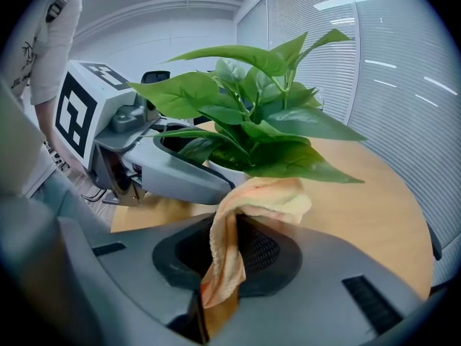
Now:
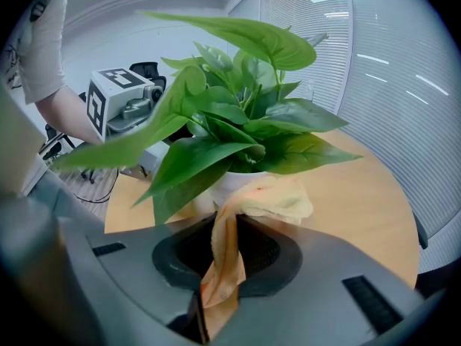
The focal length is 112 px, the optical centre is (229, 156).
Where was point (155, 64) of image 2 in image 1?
[168, 73]
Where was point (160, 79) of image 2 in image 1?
hidden
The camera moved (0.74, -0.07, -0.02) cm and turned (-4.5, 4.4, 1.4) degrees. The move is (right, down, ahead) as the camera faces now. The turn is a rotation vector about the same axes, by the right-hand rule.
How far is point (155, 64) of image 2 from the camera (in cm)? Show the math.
Same point in image 1: (168, 73)
Lens distortion: too large to triangulate
Depth ~ 81.6 cm
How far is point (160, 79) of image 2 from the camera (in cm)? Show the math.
Same point in image 1: hidden, so can't triangulate
Depth ~ 97.5 cm
